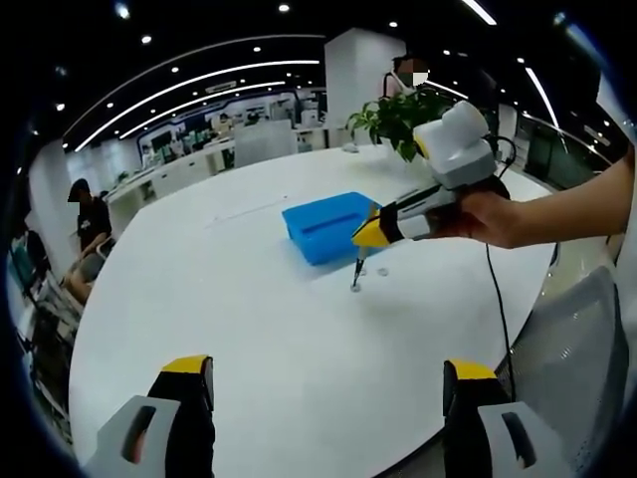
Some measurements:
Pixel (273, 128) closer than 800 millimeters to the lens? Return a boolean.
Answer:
False
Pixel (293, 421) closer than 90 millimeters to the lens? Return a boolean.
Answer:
False
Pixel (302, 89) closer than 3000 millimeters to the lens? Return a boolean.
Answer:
False
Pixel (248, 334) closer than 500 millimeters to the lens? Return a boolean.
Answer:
True
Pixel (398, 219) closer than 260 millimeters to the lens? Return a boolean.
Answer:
True
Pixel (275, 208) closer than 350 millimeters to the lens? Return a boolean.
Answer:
False
